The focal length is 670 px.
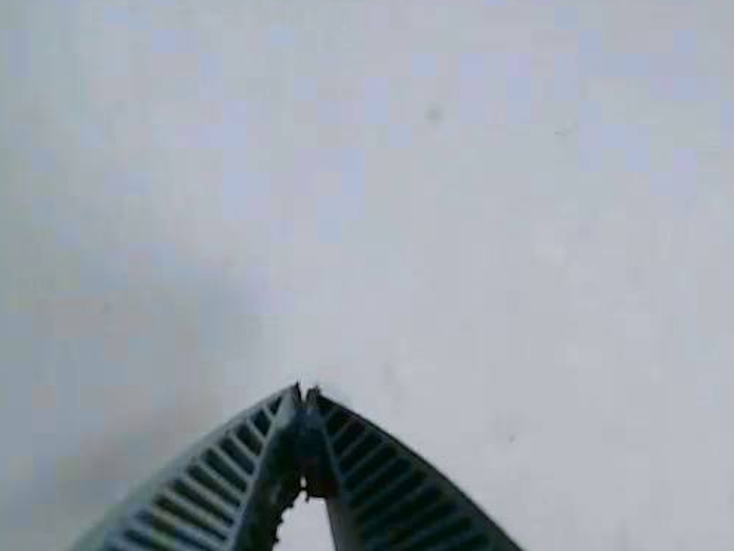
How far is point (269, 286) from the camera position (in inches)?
5.69

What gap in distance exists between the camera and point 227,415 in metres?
0.138

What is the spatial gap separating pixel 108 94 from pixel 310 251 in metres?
0.056

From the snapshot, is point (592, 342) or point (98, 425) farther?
point (592, 342)

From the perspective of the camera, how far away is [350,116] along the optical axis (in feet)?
0.511

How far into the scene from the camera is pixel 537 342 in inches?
6.09

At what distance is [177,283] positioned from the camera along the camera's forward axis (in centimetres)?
14.1

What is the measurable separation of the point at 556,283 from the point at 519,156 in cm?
3.1

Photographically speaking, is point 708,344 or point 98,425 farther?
point 708,344

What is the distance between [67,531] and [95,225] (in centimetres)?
6.2

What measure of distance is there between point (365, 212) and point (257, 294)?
0.100ft

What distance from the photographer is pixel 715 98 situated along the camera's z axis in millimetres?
177

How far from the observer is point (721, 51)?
180 millimetres

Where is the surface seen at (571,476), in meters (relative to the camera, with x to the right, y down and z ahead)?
(0.045, 0.044, 0.151)

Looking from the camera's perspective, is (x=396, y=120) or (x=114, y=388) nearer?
(x=114, y=388)

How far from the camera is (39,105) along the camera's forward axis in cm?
14.2

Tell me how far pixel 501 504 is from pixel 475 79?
0.321 feet

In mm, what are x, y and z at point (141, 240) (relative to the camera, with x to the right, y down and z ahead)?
(-48, -7, 141)

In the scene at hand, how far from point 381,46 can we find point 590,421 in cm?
9.9

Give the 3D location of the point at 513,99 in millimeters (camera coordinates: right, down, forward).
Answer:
(35, -42, 165)

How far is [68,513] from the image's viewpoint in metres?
0.129
